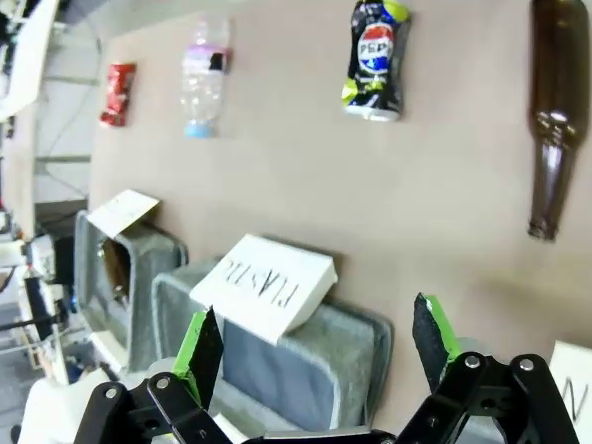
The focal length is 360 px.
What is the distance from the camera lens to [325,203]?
1.225ft

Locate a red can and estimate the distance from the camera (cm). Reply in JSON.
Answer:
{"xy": [118, 93], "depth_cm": 56.9}

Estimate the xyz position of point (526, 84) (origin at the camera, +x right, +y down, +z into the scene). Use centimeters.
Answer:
(19.1, -11.5, 24.4)

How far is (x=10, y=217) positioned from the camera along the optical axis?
1.44 m

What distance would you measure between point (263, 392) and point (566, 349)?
37.0 cm

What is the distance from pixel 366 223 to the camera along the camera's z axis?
0.35 m

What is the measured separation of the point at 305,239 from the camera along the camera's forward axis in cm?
39.2

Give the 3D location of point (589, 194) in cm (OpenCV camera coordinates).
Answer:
(23.3, -2.3, 22.1)

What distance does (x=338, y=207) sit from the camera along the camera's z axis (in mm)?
364

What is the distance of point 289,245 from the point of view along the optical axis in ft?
1.33

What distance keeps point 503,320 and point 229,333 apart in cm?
34.6

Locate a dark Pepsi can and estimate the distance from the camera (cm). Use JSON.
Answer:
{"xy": [375, 57], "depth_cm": 28.1}

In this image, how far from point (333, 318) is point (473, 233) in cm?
15.1

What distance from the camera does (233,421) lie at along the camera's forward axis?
444 millimetres

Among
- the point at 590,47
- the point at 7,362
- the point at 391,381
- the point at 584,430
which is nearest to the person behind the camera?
the point at 584,430

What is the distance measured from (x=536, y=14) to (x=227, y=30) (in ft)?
1.23

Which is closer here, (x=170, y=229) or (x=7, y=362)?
(x=170, y=229)

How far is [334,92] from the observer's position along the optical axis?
1.166 ft

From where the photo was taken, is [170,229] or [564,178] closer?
[564,178]
